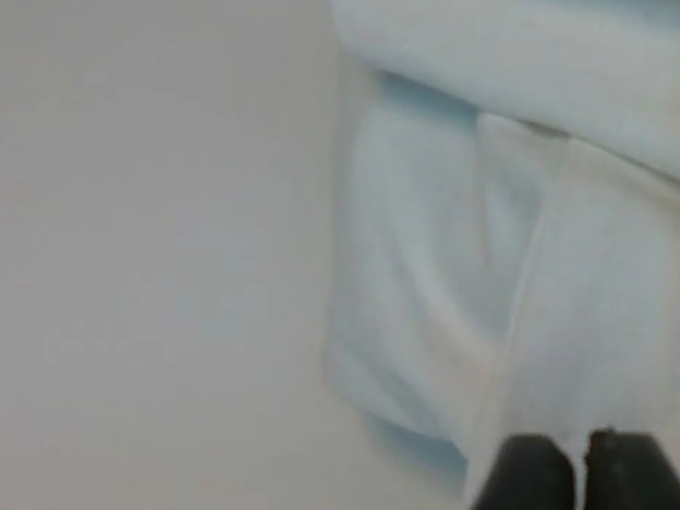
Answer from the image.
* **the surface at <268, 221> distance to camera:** 14.1 in
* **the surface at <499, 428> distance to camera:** 8.4 in
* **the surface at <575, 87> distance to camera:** 8.8 in
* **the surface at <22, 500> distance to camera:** 12.0 in
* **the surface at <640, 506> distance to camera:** 3.8 in
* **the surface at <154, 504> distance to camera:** 11.7 in
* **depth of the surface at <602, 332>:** 8.2 in
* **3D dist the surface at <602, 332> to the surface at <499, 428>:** 0.9 in
